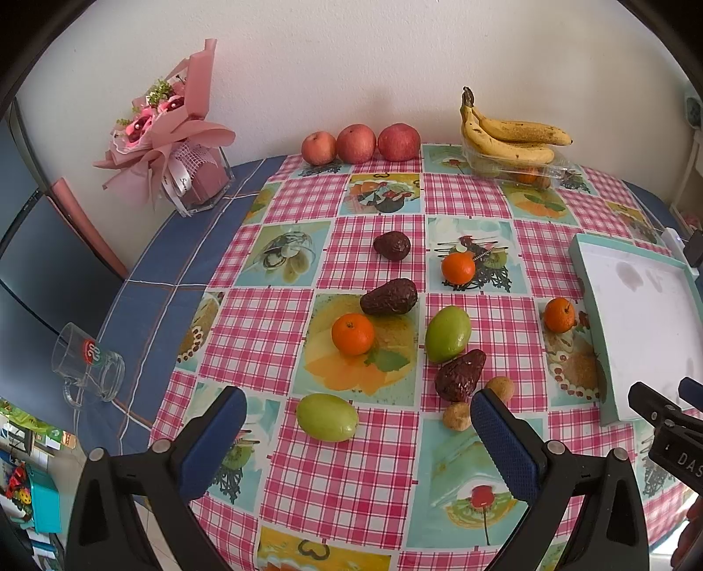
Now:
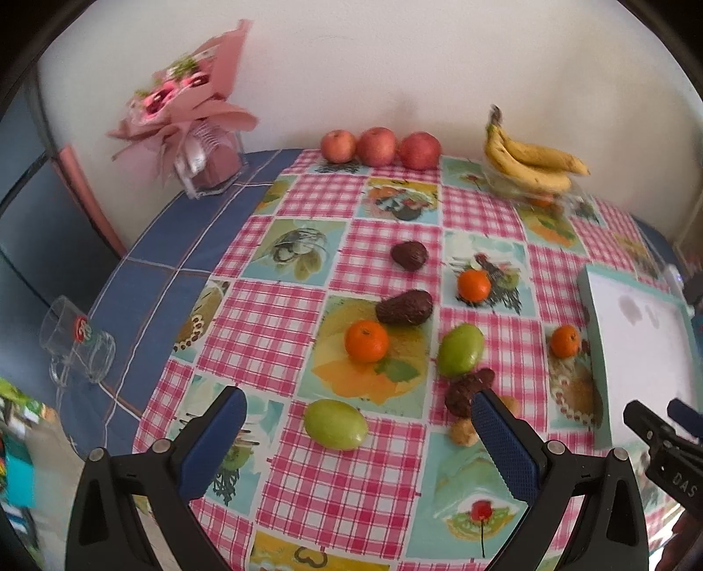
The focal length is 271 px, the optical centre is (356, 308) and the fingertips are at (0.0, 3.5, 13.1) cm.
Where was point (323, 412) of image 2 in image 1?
[312, 406]
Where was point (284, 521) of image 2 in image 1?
[286, 515]
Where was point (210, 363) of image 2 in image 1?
[211, 370]
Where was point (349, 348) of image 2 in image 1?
[336, 342]
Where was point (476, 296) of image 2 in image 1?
[461, 278]
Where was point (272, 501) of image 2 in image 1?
[274, 496]
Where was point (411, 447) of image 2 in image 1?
[405, 435]
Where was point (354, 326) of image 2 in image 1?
[340, 320]
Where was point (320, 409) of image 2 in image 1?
[309, 403]
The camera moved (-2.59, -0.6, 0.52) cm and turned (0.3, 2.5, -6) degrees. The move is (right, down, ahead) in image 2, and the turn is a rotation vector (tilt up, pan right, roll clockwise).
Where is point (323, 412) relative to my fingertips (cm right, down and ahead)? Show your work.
Match in image 1: (312, 406)
Lens distortion: small
With the camera's turn undone = (312, 406) rotated by (-0.3, -2.5, 6) degrees = (289, 403)
Shift in x = 289 - 323 = -34 px
Pixels from centre = 289 - 356 = -67 px
Depth = (focal length × move right - pixels from centre × move ahead) / shift = (271 × (-2.59) - (-67) × 0.52) / (-34) = (-701.89 - (-34.84)) / (-34) = -667.05 / (-34) = 19.6 cm
Right of the camera ≈ -2.5 cm
Down from the camera ≈ 7.9 cm
Offset = (right, down, depth) - fingertips = (-2.5, 7.9, 19.6) - (0.0, 3.5, 13.1) = (-2.5, 4.4, 6.5) cm
Would closing now pinch that exact spot? no
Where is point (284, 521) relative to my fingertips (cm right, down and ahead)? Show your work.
Match in image 1: (286, 515)
Lens distortion: too large to triangulate
Depth by eye ≈ 16.8 cm
Right of the camera ≈ -6.0 cm
Down from the camera ≈ 17.7 cm
Offset = (right, down, depth) - fingertips = (-6.0, 17.7, 16.8) - (0.0, 3.5, 13.1) = (-6.0, 14.2, 3.7) cm
Would closing now pinch that exact spot? no
